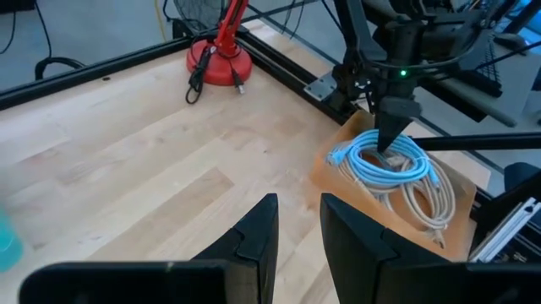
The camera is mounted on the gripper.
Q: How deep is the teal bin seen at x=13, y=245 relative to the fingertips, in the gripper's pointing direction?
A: 6.5 inches.
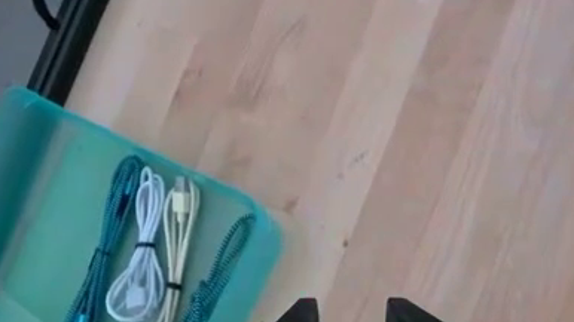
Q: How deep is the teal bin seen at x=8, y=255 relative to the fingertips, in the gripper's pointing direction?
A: 12.2 inches.
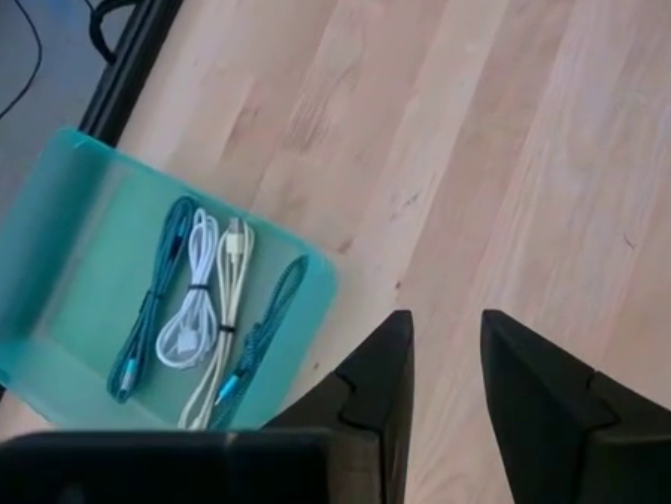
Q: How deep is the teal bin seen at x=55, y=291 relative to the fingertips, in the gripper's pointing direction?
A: 11.4 inches.
